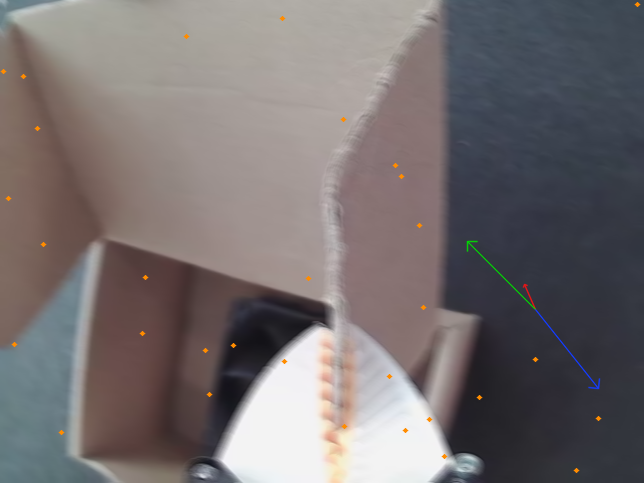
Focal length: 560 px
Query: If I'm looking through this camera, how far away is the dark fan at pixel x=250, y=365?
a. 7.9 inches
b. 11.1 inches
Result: b.
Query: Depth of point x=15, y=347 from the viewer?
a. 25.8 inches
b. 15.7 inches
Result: b.
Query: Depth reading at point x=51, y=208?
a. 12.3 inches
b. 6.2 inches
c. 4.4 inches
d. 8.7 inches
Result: d.
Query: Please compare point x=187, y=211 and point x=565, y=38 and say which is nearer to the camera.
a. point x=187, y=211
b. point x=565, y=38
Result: a.
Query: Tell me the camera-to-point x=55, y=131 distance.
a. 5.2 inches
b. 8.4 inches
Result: b.
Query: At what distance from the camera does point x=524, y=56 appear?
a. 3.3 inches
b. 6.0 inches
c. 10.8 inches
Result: c.
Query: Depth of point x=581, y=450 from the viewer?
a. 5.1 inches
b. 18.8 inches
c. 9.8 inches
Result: c.
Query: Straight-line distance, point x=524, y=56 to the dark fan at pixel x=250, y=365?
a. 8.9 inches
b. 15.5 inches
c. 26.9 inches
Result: a.
